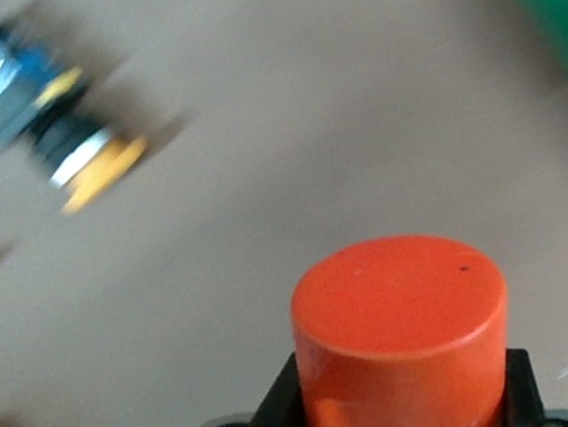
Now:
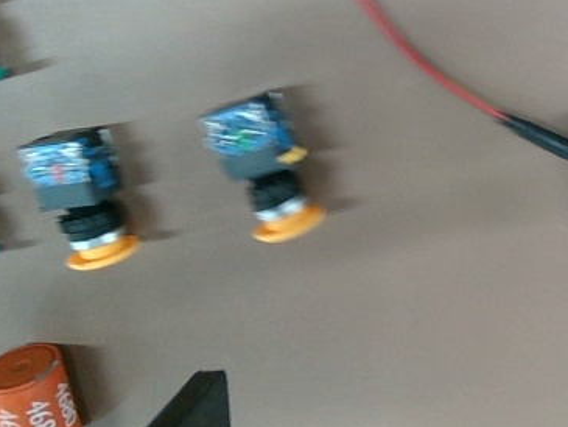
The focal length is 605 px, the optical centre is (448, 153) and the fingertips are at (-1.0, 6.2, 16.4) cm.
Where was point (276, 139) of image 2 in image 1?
[22, 75]
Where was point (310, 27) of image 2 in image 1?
out of view
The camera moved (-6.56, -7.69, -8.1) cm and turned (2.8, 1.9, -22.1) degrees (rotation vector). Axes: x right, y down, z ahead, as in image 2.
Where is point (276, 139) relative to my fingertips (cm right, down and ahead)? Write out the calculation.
Same point in image 1: (22, 75)
Lens distortion: small
Without the rotation = (22, 75) rotated by (-2.8, -1.9, 22.1) degrees = (53, -57)
Parallax in x = 53 - 276 = -223 px
Pixels from centre = 53 - 448 = -395 px
Depth = (focal length * move right - pixels from centre * move ahead) / parallax = (605 * (-6.56) - (-395) * (-8.1)) / (-223) = (-3968.8 - 3199.5) / (-223) = -7168.3 / (-223) = 32.1 cm
Right of the camera = (x - centre x) * depth / focal length = (276 - 448) * 32.1 / 605 = -9.1 cm
Down from the camera = (y - centre y) * depth / focal length = (139 - 153) * 32.1 / 605 = -0.7 cm
From the fingertips = (right, down, depth) - fingertips = (-9.1, -0.7, 32.1) - (-1.0, 6.2, 16.4) = (-8.1, -6.9, 15.7) cm
Between the fingers? no
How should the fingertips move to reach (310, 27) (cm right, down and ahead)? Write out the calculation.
Same point in image 1: out of view, so can't triangulate
Depth by eye ≈ 32.0 cm
Right of the camera = (x - centre x) * depth / focal length = (310 - 448) * 32.0 / 605 = -7.3 cm
Down from the camera = (y - centre y) * depth / focal length = (27 - 153) * 32.0 / 605 = -6.7 cm
From the fingertips = (right, down, depth) - fingertips = (-7.3, -6.7, 32.0) - (-1.0, 6.2, 16.4) = (-6.3, -12.9, 15.6) cm
Between the fingers? no
